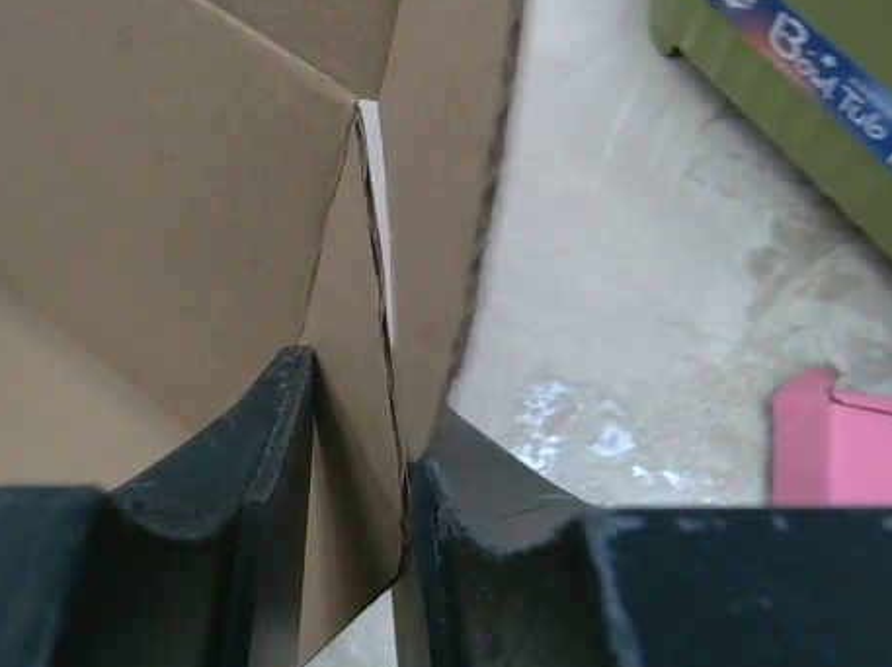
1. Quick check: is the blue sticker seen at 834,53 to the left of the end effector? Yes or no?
No
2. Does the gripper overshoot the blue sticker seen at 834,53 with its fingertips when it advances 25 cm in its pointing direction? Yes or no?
Yes
